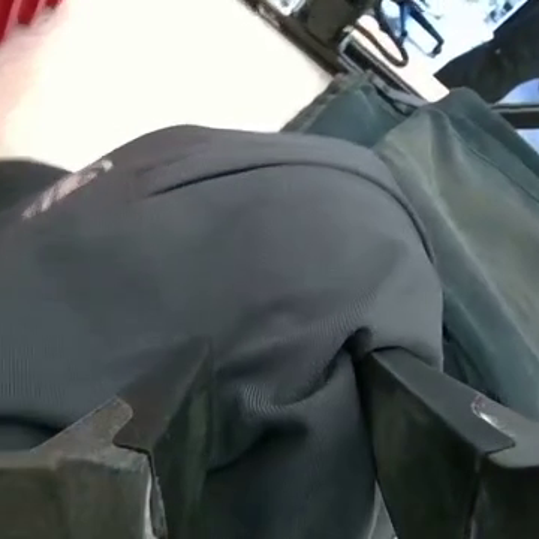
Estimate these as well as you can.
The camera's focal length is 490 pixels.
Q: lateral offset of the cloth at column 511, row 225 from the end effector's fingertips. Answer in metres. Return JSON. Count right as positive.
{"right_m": 0.207}
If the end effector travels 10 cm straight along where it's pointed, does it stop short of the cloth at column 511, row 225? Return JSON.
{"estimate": true}
